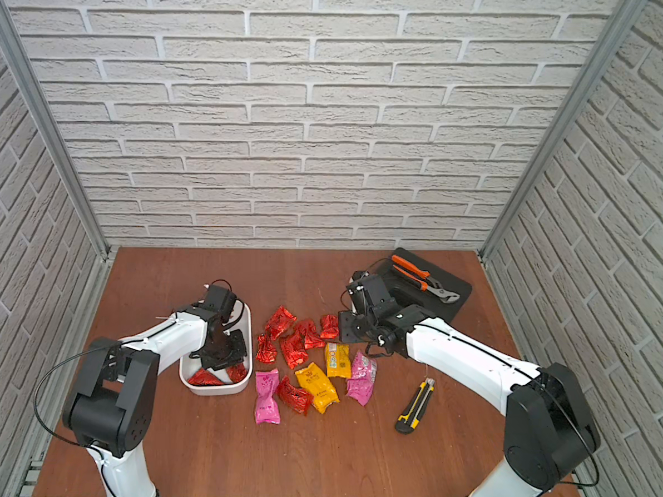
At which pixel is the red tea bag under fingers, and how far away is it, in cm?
(306, 328), 102.1 cm
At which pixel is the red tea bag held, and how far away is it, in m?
(265, 353), 0.981 m
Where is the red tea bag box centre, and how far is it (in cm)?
(292, 346), 98.7 cm
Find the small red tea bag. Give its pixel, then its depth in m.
(300, 401), 0.892 m
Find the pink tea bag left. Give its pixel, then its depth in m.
(267, 404), 0.874 m
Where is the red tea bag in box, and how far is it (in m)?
(280, 321), 1.036 m
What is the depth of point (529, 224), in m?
1.08
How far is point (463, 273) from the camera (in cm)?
119.9
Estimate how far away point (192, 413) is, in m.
0.91
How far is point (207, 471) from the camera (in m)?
0.83
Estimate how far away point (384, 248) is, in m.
1.26
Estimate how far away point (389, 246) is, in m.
1.27
